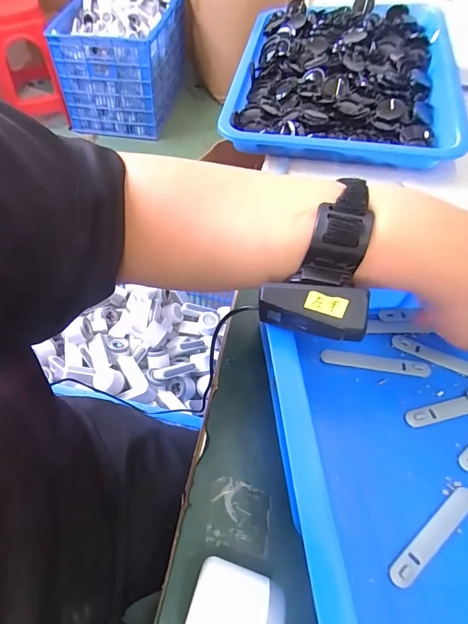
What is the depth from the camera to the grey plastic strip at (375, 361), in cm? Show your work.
Edges: (320, 356), (430, 371)
True size across the line of sight ≈ 10.5 cm
Size in pixels = √((430 - 320)² + (371 - 356)²) = 111 px
Focal length ≈ 360 px
Depth = focal length · true size / size in pixels = 360 · 10.5 / 111 = 34.1 cm
